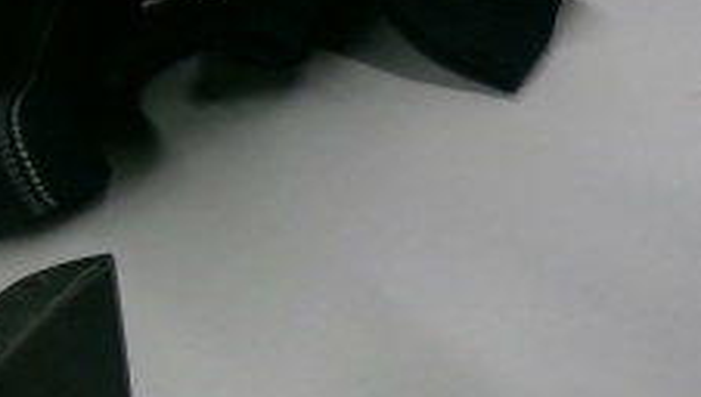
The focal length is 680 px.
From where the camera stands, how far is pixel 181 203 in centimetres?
21.1

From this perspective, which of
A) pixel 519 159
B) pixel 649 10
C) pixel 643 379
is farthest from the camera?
pixel 649 10

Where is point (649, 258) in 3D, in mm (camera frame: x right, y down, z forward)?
(71, 14, 155)

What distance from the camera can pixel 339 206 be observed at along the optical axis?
7.60 inches

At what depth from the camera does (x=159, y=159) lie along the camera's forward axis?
0.230 meters

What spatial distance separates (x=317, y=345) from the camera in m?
0.162

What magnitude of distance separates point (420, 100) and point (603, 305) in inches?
3.72

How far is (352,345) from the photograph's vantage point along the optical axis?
0.159 metres

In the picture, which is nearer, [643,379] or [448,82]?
[643,379]

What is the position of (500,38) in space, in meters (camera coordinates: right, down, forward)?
(0.049, -0.052, 0.219)

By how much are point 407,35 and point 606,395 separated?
13.7 cm

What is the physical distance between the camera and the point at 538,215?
0.173 m

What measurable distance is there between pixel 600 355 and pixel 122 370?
99mm

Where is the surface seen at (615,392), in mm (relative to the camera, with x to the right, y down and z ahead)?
(55, 40, 135)

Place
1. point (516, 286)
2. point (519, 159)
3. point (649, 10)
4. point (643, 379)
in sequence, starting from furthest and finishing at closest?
point (649, 10)
point (519, 159)
point (516, 286)
point (643, 379)

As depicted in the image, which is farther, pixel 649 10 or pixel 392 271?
pixel 649 10

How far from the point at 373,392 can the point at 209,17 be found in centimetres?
14.3

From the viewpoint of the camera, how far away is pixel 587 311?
0.490 ft

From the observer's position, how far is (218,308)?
0.178 m

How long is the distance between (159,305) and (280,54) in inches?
3.88

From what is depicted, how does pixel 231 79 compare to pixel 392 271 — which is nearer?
pixel 392 271

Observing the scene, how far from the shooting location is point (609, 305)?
0.490 feet

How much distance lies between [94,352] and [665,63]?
0.183m
